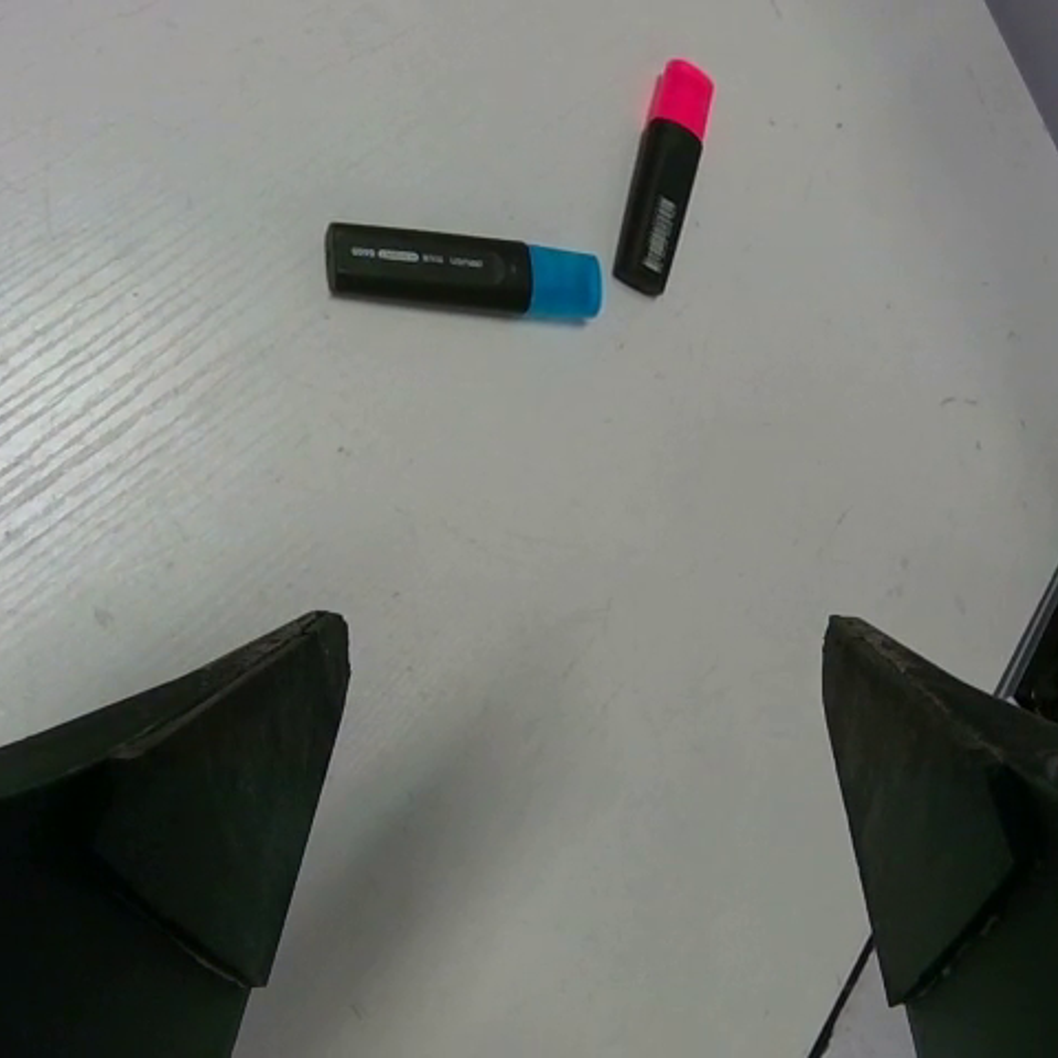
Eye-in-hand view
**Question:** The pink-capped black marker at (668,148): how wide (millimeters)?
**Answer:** 26 millimeters

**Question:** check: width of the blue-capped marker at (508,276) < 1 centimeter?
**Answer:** no

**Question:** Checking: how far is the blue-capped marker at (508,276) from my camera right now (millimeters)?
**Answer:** 321 millimeters

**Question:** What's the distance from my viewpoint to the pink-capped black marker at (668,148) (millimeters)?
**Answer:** 371 millimeters

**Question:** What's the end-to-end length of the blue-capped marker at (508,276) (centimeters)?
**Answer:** 10.5 centimeters

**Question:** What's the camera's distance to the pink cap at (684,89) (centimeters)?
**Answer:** 37.8 centimeters

